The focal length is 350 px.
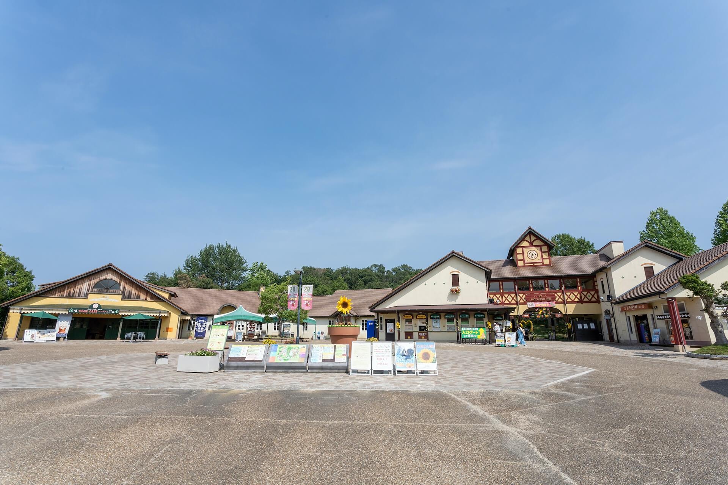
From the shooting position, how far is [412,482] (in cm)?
429

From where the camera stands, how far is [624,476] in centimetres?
446

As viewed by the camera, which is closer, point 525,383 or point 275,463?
point 275,463

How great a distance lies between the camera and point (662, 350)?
67.3 feet

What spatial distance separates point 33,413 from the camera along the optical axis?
7.43 m

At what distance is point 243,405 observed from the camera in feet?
26.4

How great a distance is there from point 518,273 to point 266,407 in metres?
33.6

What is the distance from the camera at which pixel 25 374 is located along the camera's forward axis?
12.7m

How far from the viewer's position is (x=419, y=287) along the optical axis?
114ft

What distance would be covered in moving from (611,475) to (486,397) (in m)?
4.51

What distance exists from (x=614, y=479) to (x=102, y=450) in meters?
7.24

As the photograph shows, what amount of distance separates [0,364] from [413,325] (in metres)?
28.4

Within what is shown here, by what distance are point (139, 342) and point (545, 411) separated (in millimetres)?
35267

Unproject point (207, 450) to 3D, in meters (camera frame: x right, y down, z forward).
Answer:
(-2.40, 3.19, 5.33)

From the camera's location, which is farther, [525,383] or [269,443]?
[525,383]

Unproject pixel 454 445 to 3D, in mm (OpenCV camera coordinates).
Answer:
(1447, 3236, 5535)

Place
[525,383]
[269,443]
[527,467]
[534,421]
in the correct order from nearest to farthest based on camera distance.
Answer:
1. [527,467]
2. [269,443]
3. [534,421]
4. [525,383]

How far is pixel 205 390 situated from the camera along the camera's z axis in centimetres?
978

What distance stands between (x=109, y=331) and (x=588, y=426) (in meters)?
43.5

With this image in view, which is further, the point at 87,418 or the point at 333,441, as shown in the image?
the point at 87,418

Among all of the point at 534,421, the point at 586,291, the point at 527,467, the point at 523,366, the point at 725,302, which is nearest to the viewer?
the point at 527,467

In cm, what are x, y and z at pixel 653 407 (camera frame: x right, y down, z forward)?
(636, 364, 764)

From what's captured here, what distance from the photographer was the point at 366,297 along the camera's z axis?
4825 cm
